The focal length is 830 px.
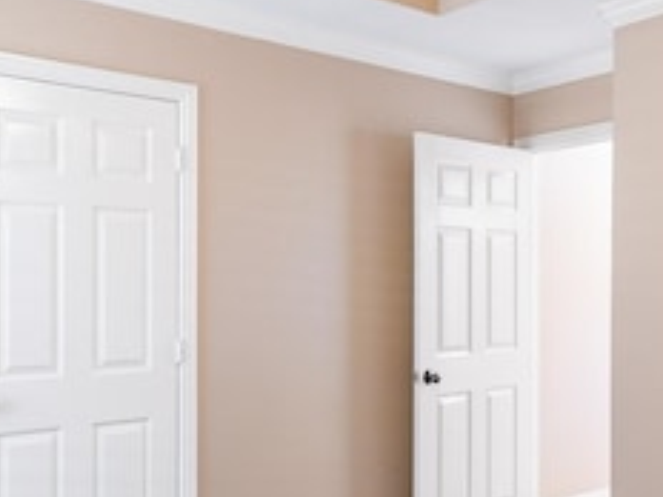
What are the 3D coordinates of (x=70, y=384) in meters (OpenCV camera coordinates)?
(-0.94, 0.50, 3.10)

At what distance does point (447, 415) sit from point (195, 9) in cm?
215

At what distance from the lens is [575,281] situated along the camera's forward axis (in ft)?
16.5

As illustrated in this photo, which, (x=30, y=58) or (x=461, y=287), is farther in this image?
(x=461, y=287)

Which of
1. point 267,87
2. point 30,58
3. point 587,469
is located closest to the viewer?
point 30,58

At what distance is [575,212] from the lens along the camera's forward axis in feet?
16.4

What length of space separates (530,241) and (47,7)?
2.56 m

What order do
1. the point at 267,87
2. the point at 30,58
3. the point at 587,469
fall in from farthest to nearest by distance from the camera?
the point at 587,469 → the point at 267,87 → the point at 30,58

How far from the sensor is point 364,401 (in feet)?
12.6

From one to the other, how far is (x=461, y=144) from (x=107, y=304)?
6.08ft

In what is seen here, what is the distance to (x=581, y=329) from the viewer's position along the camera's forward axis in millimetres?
5053

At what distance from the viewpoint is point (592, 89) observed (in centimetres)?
407

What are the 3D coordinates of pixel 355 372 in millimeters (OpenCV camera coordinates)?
(127, 584, 3828)

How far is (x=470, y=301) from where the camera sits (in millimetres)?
4075

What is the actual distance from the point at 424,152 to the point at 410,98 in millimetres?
336

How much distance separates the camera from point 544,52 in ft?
13.2

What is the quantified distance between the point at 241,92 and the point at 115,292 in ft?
3.23

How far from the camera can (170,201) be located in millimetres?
3328

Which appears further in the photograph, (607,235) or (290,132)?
(607,235)

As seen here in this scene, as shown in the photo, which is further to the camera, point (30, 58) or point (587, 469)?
point (587, 469)

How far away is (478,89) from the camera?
14.3ft

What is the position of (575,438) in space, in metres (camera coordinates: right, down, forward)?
(1.52, 1.18, 4.95)

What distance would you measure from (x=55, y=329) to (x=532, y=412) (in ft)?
8.21
